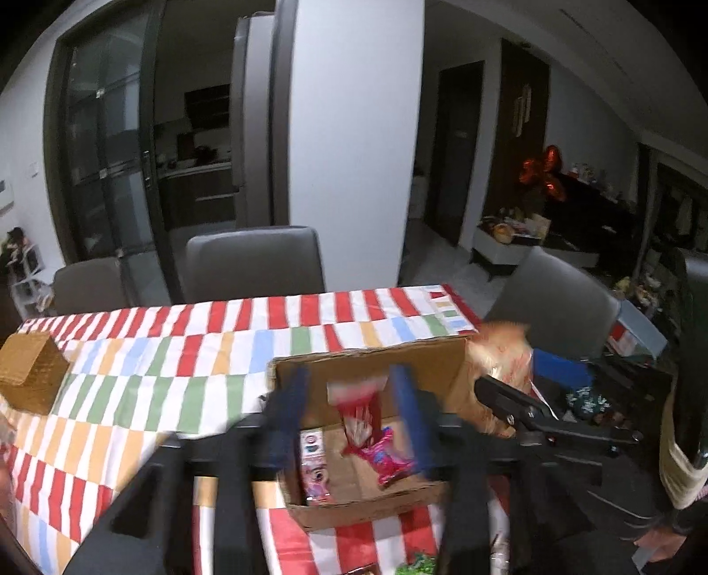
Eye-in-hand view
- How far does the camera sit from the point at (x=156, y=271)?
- I'd say 137.3 cm.
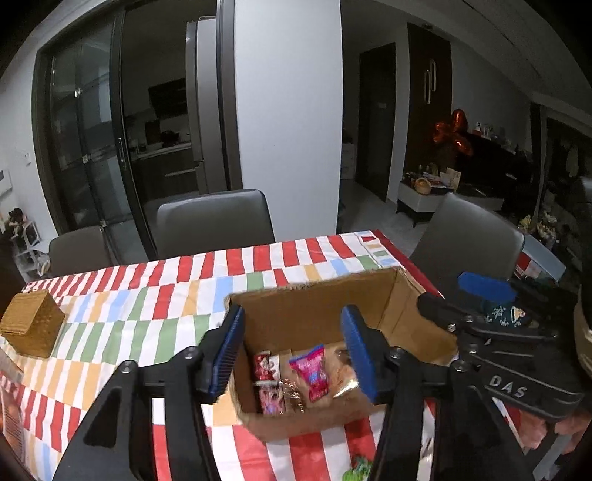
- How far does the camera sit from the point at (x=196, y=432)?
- I'd say 4.5 cm.
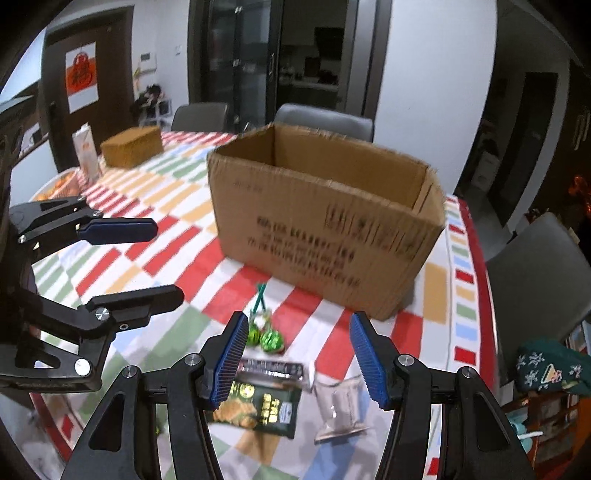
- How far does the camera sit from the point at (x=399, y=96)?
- I'd say 93.5 cm.
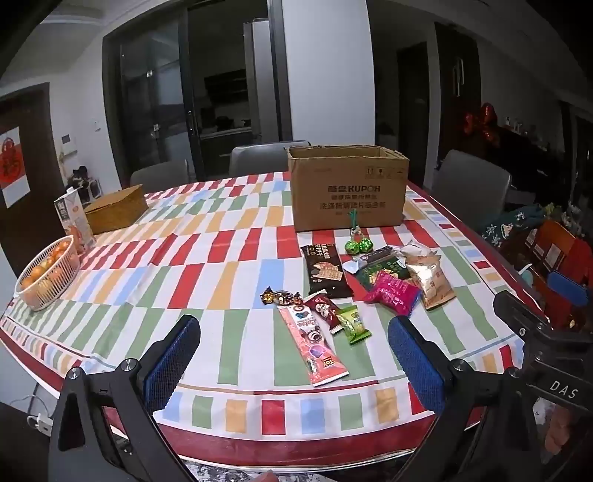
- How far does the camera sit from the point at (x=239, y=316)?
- I'd say 29.2 cm.
